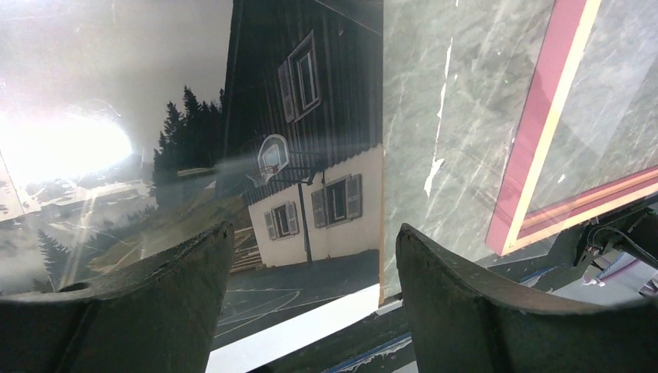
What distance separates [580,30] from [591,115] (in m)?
0.12

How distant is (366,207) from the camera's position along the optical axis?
235 mm

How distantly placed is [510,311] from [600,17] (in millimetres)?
295

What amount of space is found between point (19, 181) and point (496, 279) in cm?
18.6

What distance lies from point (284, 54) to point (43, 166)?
0.12 metres

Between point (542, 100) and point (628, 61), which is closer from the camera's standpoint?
point (542, 100)

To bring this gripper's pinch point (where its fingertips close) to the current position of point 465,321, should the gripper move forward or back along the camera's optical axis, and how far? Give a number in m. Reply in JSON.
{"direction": "back", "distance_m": 0.075}

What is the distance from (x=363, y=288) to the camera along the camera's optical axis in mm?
277

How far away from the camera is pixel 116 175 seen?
15.6cm

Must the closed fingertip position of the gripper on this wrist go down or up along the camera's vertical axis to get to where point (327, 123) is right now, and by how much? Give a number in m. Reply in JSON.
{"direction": "up", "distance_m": 0.054}

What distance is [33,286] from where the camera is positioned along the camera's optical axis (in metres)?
0.17

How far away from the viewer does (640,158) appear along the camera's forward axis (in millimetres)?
392

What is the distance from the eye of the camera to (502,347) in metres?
0.06

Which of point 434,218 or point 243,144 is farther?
point 434,218

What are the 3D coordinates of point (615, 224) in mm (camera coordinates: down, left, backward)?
(47, -375, -431)

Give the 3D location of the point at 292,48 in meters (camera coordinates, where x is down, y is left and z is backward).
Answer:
(-0.068, 0.017, -0.162)

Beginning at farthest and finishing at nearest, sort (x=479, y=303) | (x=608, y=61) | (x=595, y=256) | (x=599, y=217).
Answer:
(x=595, y=256)
(x=599, y=217)
(x=608, y=61)
(x=479, y=303)

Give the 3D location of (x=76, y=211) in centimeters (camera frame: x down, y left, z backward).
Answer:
(1.1, 11.9, -15.6)

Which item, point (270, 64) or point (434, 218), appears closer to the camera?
point (270, 64)

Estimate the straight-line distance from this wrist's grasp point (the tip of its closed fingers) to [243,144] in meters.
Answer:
0.06

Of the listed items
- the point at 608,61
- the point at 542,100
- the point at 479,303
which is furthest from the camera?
the point at 608,61

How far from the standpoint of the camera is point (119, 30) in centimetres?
13.0

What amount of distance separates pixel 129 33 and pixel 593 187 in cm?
45.8

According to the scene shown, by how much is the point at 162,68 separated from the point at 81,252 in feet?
0.33

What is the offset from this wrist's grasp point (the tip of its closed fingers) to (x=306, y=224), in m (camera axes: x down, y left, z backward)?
(0.006, 0.008, -0.070)

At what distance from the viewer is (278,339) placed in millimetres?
264

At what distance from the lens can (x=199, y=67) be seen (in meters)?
0.15
